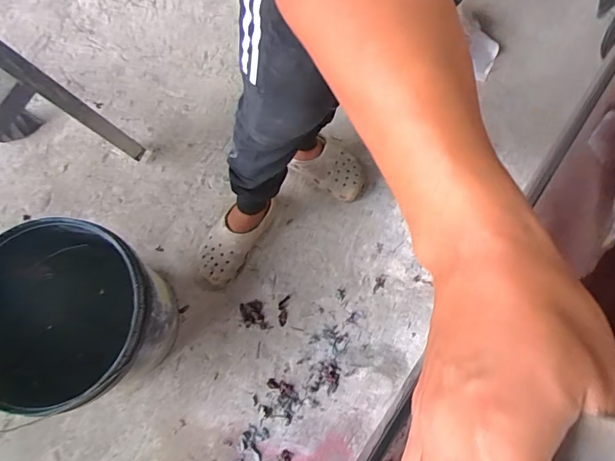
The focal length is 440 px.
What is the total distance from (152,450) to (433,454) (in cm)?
90.6

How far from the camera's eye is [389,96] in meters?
0.22

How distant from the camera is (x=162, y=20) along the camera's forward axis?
4.028ft

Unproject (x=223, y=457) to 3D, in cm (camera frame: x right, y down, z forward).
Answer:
(-17.4, 47.1, 91.2)

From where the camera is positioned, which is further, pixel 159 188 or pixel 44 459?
pixel 159 188

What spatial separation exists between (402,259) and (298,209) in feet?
0.89

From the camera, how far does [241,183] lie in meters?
0.86

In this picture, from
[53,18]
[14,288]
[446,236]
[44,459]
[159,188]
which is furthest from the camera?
[53,18]

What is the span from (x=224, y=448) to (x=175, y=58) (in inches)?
38.44

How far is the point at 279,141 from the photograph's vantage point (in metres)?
0.66

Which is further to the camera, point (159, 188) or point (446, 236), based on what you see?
point (159, 188)

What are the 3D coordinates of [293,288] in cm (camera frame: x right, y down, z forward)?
(-3.3, 13.3, 101.6)

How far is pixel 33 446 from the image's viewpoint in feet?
2.89

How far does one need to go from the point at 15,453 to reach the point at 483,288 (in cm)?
103.8

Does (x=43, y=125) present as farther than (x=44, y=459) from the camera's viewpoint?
Yes

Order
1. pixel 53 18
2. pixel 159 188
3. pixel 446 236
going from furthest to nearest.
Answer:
pixel 53 18, pixel 159 188, pixel 446 236

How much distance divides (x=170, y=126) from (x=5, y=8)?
637mm

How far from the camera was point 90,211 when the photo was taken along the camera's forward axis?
3.469ft

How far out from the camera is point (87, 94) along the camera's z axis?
114.1 cm

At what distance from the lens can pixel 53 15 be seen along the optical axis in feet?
4.07

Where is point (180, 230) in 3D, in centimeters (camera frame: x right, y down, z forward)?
(-30.3, -0.1, 105.1)

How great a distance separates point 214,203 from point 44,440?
60.7 centimetres

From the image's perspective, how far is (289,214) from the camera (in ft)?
3.50
